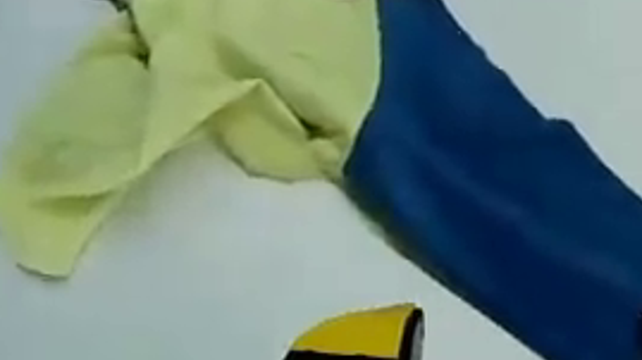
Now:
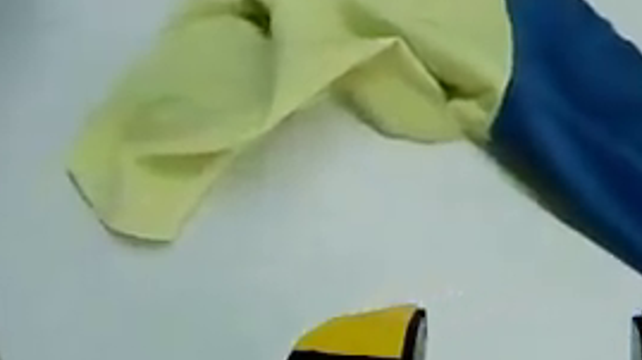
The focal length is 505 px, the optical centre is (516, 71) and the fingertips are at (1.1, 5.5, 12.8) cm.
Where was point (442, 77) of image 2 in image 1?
[304, 116]
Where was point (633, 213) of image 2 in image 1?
[480, 254]
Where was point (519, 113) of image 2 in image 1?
[372, 152]
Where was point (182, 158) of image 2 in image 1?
[73, 200]
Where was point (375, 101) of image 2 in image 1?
[241, 140]
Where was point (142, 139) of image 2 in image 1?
[41, 181]
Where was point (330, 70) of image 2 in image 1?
[200, 112]
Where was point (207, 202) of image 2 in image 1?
[96, 240]
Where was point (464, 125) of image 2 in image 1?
[320, 164]
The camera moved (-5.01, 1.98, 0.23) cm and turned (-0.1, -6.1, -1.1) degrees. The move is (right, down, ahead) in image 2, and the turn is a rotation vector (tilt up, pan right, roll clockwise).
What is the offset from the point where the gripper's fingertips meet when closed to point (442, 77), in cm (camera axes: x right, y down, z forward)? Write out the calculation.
In image 1: (304, 116)
Lens distortion: too large to triangulate
Depth: about 27.6 cm
Right of the camera = (x - centre x) * depth / focal length = (442 - 516) * 27.6 / 505 = -4.0 cm
Down from the camera = (y - centre y) * depth / focal length = (77 - 71) * 27.6 / 505 = 0.3 cm
From the fingertips = (right, down, depth) - fingertips = (-4.0, 0.3, 27.6) - (1.1, 5.5, 12.8) = (-5.1, -5.2, 14.8) cm
Would the fingertips close on that exact spot? no
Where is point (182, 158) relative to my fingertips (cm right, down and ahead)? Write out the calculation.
In image 1: (73, 200)
Lens distortion: too large to triangulate
Depth: about 20.0 cm
Right of the camera: about -16.0 cm
Down from the camera: about 4.1 cm
From the fingertips = (right, down, depth) - fingertips = (-16.0, 4.1, 20.0) - (1.1, 5.5, 12.8) = (-17.1, -1.4, 7.2) cm
Would the fingertips close on that exact spot? no
